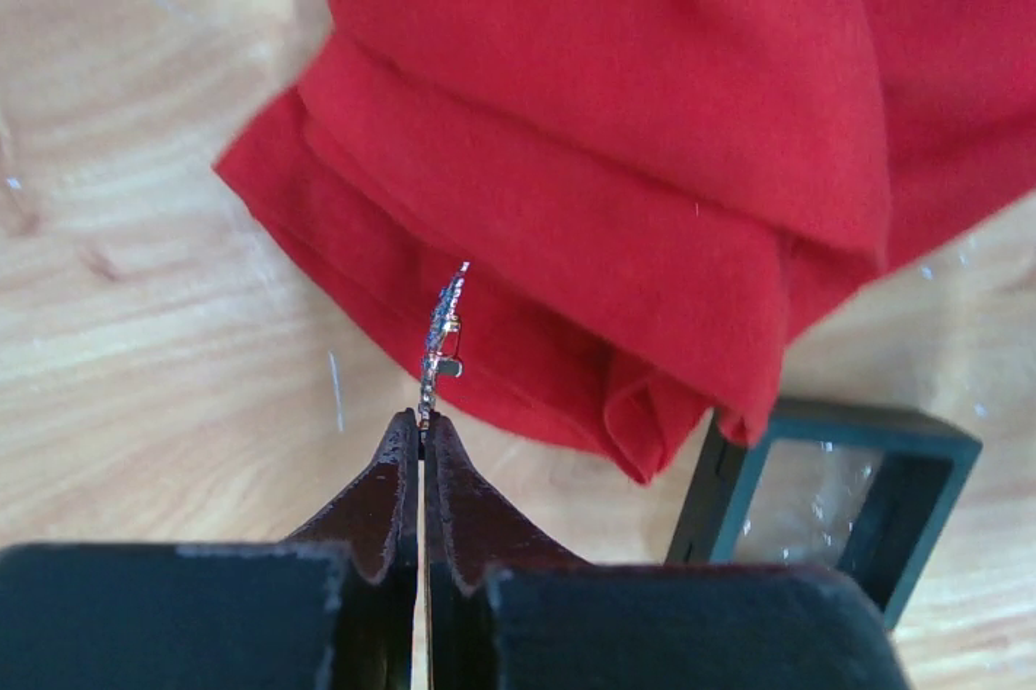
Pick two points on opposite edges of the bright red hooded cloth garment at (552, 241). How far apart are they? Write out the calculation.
Actual size ≈ 16.6 cm
Edges: (277, 241), (943, 241)
Size in pixels = 943 − 277 = 666 px
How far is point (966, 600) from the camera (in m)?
0.223
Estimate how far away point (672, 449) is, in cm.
16.4
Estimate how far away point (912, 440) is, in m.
0.172
